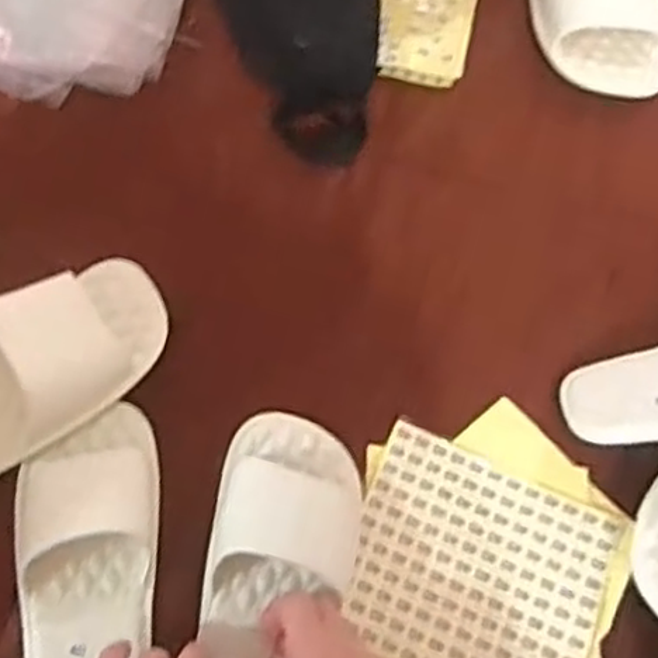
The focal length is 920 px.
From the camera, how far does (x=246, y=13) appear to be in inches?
31.42

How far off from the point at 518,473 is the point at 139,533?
0.277 meters

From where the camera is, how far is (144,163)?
75.1 centimetres

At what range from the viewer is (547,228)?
806 millimetres

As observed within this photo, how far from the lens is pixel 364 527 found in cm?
67.3

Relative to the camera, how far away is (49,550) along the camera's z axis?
0.623 metres

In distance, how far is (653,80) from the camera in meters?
0.852

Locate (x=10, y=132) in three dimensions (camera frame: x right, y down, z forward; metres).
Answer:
(-0.271, -0.167, 0.746)

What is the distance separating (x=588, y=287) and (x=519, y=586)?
254 mm

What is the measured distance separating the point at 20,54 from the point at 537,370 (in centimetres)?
50.6

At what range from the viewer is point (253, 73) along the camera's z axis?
0.788 metres

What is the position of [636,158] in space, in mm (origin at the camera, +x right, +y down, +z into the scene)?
(261, -150, 836)

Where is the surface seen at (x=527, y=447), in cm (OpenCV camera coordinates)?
(14.2, 8.6, 71.3)

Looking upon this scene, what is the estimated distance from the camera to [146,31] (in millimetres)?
773

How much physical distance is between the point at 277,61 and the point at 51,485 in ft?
1.339

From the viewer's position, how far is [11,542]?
0.631 m
